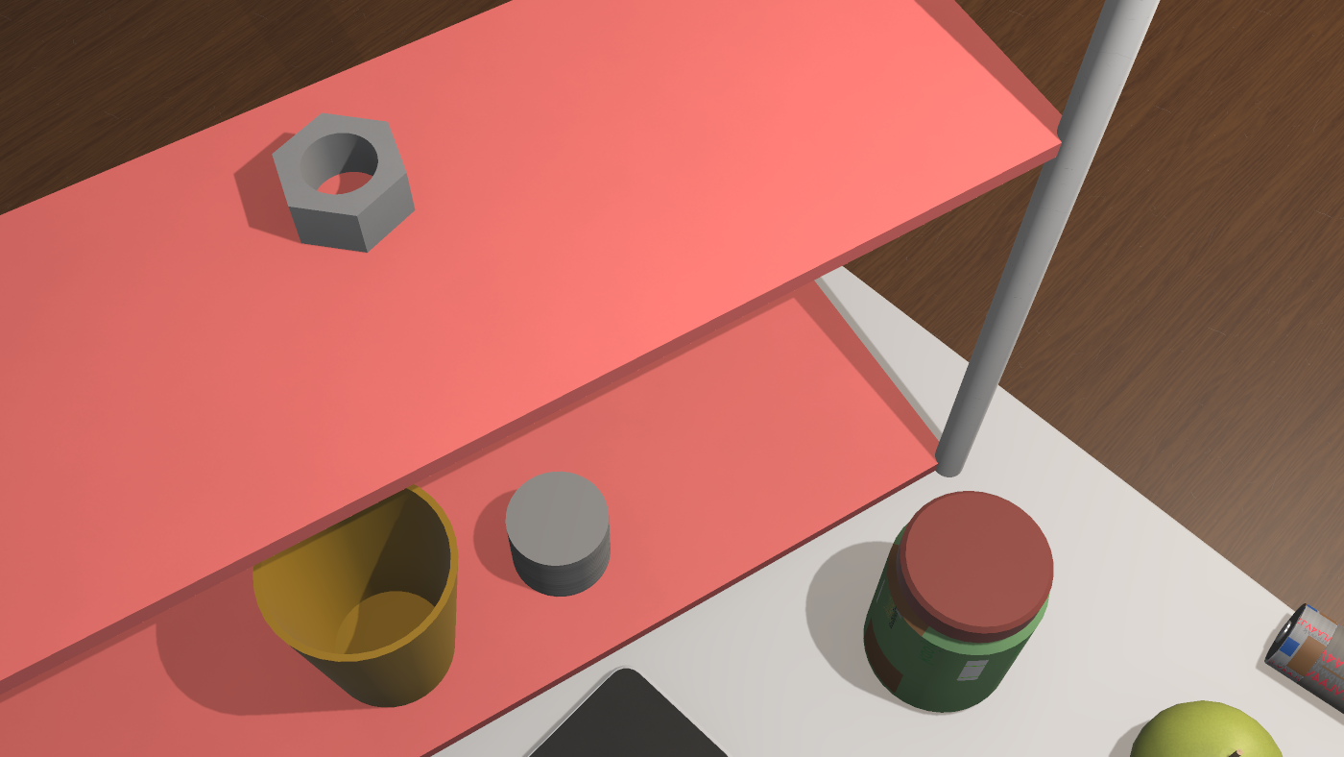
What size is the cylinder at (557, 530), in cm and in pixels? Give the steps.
Physical span ≈ 5.7 cm
Edge pixels: (555, 471), (561, 595)
Apparent span = √((561 − 555)² + (595 − 471)²) = 124 px
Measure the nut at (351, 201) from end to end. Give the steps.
Physical span ≈ 4.9 cm
Edge pixels: (322, 112), (368, 252)
Apparent span = √((368 − 322)² + (252 − 112)²) = 147 px
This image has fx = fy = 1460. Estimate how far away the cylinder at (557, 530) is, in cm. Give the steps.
Depth = focal length × physical span / apparent span = 1460 × 5.7 / 124 = 67.1 cm
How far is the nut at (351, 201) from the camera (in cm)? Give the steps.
Depth = focal length × physical span / apparent span = 1460 × 4.9 / 147 = 48.7 cm
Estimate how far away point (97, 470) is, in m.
0.437
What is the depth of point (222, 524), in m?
0.429
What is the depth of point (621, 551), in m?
0.693
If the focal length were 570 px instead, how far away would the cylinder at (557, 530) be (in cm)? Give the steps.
Depth = focal length × physical span / apparent span = 570 × 5.7 / 124 = 26.2 cm
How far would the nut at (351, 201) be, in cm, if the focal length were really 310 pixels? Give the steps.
Depth = focal length × physical span / apparent span = 310 × 4.9 / 147 = 10.3 cm
